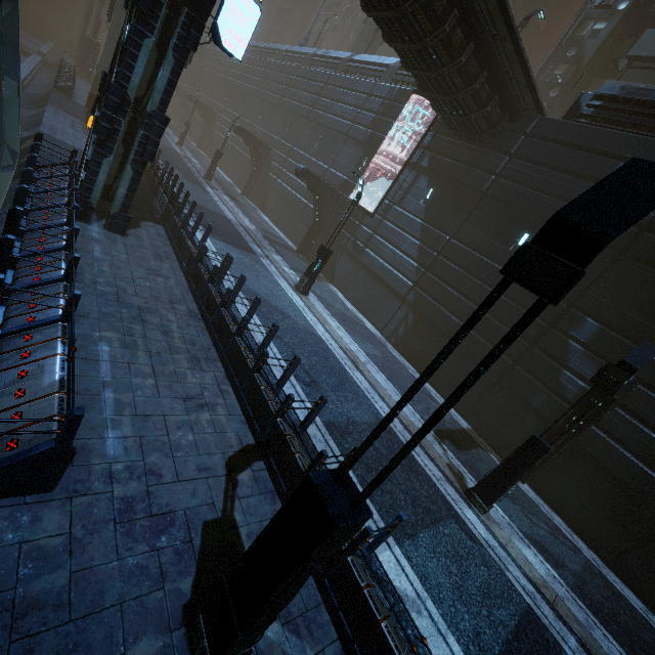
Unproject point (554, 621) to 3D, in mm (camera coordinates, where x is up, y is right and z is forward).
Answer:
(-6082, 4686, 6770)

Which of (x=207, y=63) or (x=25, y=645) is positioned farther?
(x=207, y=63)

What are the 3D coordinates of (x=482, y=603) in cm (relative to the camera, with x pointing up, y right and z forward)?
(-512, 288, 608)

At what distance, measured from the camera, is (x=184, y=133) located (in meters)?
33.3

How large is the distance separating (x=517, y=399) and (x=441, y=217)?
936 cm

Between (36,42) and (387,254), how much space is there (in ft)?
215

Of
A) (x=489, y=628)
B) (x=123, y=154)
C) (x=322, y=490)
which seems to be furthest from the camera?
(x=123, y=154)

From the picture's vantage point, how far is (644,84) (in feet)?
64.1

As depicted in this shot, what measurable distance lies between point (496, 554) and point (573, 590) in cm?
259

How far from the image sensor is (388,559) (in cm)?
570

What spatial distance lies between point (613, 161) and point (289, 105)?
25752mm

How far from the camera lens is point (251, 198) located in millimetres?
31078

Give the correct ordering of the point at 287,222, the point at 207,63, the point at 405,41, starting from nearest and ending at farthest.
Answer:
the point at 405,41 → the point at 287,222 → the point at 207,63

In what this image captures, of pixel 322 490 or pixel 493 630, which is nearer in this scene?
pixel 322 490

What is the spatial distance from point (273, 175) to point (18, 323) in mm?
27311

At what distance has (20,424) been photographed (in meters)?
3.67

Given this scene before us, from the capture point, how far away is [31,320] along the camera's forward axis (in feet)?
16.1

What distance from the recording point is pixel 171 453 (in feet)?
16.5

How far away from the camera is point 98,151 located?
8609mm

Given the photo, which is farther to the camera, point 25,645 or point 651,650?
point 651,650

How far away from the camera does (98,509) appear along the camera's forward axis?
3.90m

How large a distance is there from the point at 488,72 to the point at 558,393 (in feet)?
40.6

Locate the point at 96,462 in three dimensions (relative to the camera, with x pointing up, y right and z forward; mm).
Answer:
(-1775, -3044, 4320)
